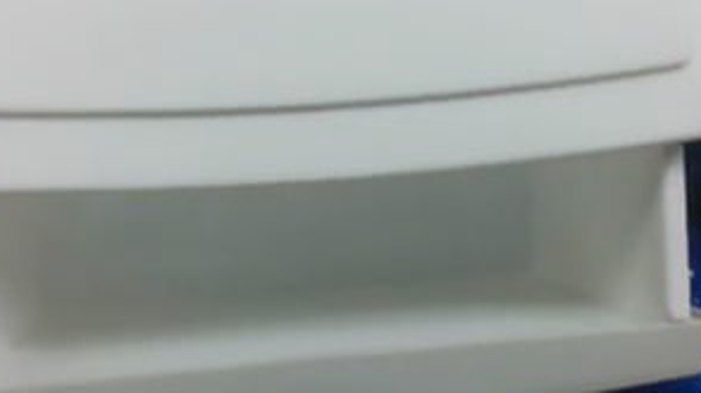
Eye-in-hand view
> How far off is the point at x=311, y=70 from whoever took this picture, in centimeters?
17.9 cm.
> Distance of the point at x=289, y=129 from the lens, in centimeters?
17.9 cm.
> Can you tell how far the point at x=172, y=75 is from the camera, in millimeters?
176 mm.
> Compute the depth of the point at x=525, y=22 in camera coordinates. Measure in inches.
7.3 in.
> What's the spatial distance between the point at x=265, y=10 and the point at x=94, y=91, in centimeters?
3.1 cm.
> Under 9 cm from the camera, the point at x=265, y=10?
No.
